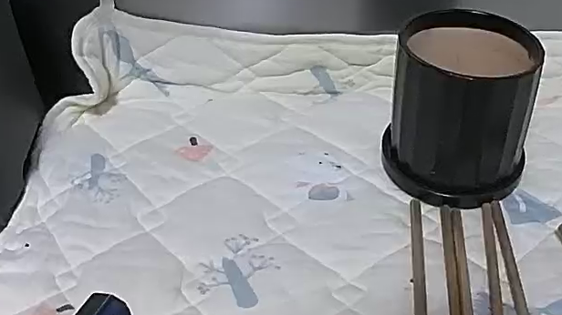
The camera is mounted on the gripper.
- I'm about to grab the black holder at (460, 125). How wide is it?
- Edge to edge, the black holder at (460, 125) spans 10 cm.
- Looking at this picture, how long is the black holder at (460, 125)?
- In real life, the black holder at (460, 125) is about 15 cm long.
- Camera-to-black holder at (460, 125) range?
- Seen from the camera, the black holder at (460, 125) lies at a depth of 37 cm.
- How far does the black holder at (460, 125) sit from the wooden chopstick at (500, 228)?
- The distance of the wooden chopstick at (500, 228) from the black holder at (460, 125) is about 8 cm.
